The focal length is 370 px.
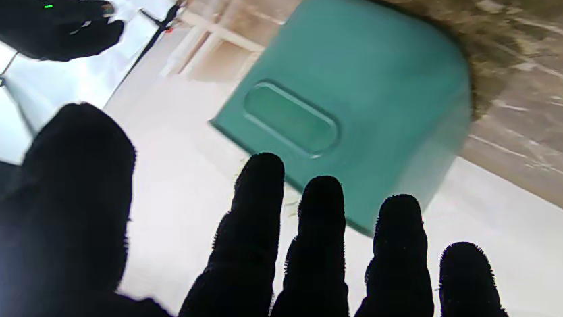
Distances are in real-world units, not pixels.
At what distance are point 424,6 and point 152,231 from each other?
2.660 ft

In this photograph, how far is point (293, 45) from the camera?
0.279m

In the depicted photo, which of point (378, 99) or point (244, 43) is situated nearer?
point (378, 99)

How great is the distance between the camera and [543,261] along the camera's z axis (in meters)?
0.476

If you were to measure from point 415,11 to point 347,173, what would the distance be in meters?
0.124

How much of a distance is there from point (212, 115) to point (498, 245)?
0.651m

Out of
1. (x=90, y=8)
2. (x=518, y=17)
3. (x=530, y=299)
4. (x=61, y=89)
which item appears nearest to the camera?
(x=518, y=17)

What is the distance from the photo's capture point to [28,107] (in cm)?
213.2

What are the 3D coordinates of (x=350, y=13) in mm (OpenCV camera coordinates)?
(51, -107, 269)

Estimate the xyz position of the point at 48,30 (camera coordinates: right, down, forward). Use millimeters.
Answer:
(-253, -138, 397)

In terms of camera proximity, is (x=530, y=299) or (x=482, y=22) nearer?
(x=482, y=22)

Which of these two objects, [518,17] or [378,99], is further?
[378,99]

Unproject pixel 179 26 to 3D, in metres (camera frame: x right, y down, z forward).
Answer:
(-0.314, -0.406, 1.128)

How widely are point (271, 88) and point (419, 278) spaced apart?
0.189m

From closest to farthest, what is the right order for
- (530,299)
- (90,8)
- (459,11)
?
(459,11) < (90,8) < (530,299)

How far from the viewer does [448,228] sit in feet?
1.805

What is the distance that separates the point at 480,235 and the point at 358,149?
0.385 meters

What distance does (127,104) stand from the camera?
1136 millimetres

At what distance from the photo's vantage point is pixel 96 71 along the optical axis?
206.0cm

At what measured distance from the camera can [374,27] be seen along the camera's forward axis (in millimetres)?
258

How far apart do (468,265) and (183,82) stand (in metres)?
0.985

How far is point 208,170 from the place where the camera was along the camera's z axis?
84.8 centimetres

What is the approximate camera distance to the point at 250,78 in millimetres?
284
